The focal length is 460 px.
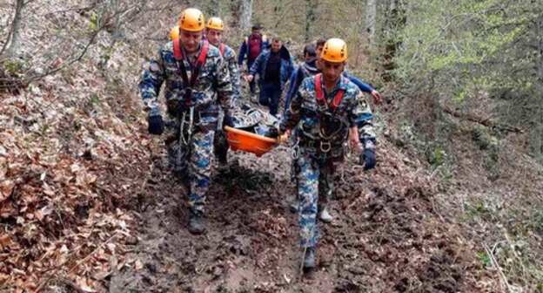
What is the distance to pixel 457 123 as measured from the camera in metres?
12.2

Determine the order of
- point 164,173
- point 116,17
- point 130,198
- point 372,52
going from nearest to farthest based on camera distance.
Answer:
1. point 130,198
2. point 164,173
3. point 116,17
4. point 372,52

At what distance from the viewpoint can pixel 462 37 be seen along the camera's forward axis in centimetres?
1106

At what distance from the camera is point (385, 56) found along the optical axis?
13.3 metres

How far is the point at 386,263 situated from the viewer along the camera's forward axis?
520 centimetres

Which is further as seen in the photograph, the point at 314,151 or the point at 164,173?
the point at 164,173

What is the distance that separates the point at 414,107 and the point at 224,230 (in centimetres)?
739

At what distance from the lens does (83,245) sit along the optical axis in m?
4.40

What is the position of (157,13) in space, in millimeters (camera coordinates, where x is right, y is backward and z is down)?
(-2984, -11938, -3461)

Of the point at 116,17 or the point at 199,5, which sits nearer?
the point at 116,17

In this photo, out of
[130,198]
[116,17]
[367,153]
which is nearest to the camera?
[367,153]

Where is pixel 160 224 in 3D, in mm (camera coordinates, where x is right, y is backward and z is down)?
(-1273, -5250, 893)

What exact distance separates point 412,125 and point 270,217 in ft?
20.9

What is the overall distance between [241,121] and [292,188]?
1.54 metres

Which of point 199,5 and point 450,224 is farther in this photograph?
point 199,5

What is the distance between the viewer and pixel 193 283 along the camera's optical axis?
4379 millimetres

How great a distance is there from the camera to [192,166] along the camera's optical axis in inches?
205

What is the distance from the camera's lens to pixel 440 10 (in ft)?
36.2

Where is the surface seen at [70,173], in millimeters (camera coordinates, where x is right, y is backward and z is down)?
(-2183, -4961, 297)

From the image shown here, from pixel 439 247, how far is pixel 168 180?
3.57 metres

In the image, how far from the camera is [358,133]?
4.79 m

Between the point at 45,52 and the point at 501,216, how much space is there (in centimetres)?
758

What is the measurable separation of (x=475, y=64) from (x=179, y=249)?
953 centimetres
